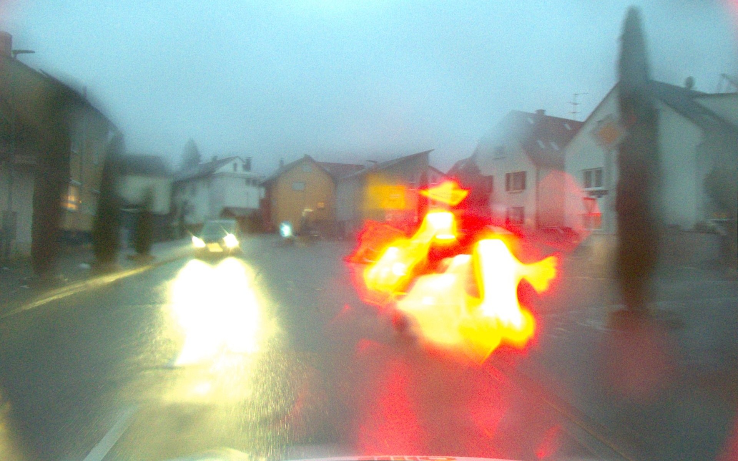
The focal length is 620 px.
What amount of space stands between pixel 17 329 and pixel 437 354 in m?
6.28

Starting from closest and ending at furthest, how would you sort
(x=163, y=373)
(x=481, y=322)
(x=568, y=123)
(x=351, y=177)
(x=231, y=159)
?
(x=163, y=373) < (x=481, y=322) < (x=568, y=123) < (x=351, y=177) < (x=231, y=159)

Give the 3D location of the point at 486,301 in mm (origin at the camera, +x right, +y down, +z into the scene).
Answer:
(1467, 941, 8189)

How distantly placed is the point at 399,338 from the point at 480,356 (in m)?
1.24

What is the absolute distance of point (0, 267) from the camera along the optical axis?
60.1ft

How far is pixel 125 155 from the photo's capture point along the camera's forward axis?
1968 cm

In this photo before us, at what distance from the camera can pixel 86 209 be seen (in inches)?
1162

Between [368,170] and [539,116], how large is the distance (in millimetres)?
22905

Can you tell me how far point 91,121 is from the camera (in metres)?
30.1

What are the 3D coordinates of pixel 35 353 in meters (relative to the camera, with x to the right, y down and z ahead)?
(-4.07, 1.45, 7.43)

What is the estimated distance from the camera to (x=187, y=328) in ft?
30.0

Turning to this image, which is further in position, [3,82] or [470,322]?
[3,82]

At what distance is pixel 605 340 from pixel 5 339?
8.01m

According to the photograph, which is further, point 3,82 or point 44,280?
point 3,82

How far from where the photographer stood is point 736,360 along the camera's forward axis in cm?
681

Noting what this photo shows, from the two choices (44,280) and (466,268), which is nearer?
(466,268)

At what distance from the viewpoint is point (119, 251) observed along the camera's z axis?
19682mm

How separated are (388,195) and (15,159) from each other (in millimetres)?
17629

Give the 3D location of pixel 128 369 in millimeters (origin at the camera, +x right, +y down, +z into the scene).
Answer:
(-2660, 1470, 6712)

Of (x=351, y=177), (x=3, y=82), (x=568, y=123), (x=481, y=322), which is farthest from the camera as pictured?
(x=351, y=177)

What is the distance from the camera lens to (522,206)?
4788 cm

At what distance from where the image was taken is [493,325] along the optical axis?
326 inches

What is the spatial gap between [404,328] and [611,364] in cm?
268
